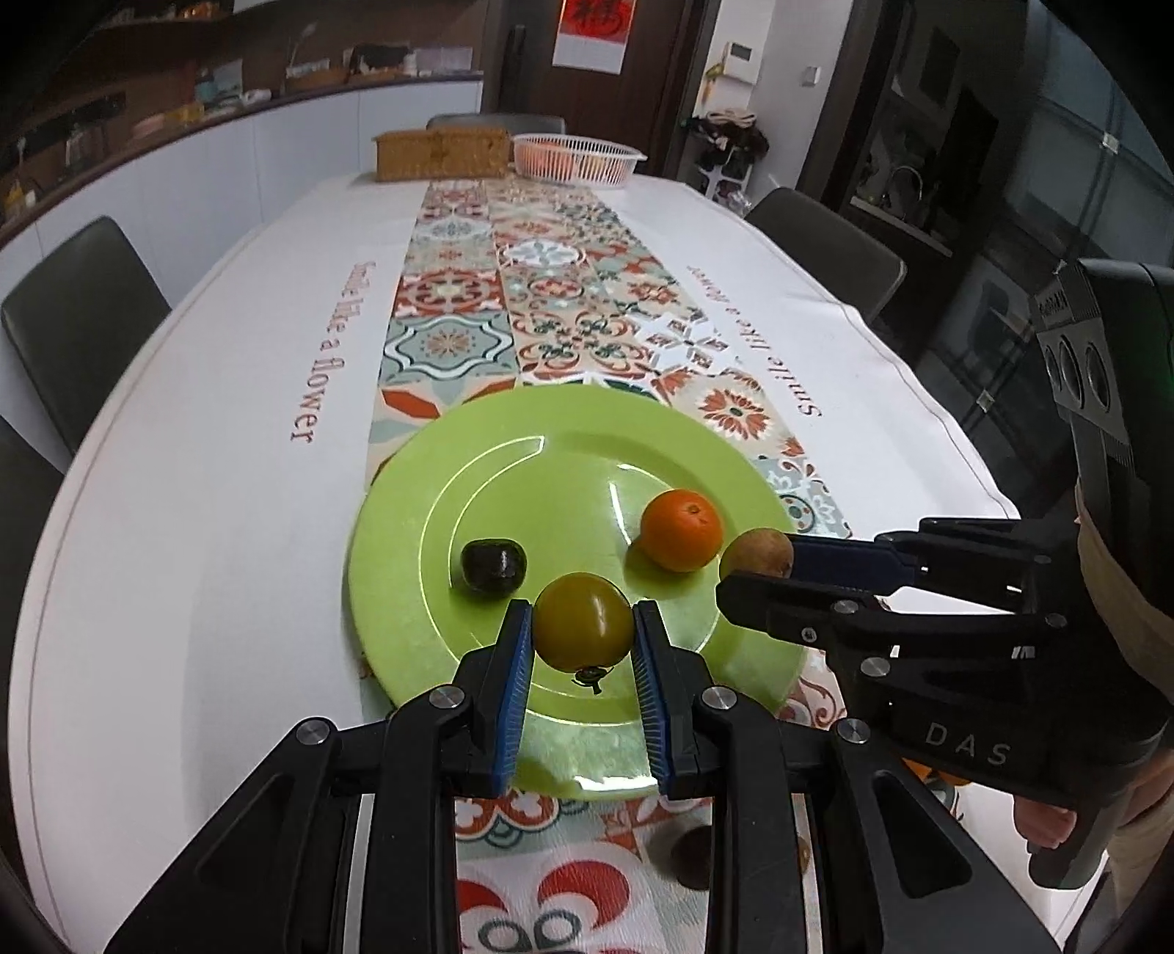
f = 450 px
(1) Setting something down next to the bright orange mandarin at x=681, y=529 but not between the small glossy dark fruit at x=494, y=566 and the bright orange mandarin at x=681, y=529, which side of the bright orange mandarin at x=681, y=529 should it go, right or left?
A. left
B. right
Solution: B
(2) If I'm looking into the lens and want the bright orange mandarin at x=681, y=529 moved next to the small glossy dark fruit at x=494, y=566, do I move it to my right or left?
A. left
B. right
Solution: B
